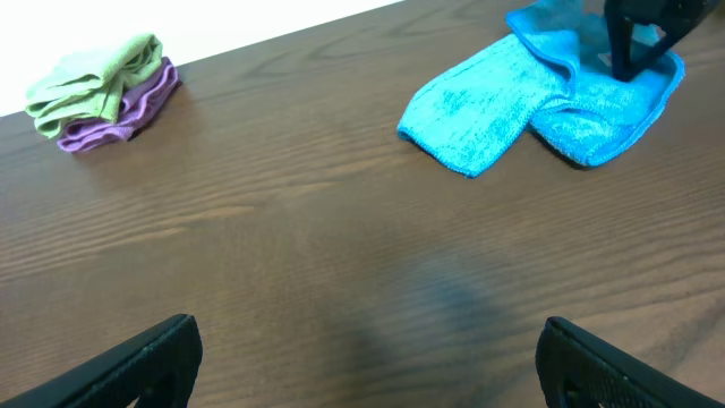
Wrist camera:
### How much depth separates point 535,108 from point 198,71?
22.2 cm

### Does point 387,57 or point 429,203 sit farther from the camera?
Point 387,57

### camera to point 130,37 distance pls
43.2 cm

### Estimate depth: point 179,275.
28.2 cm

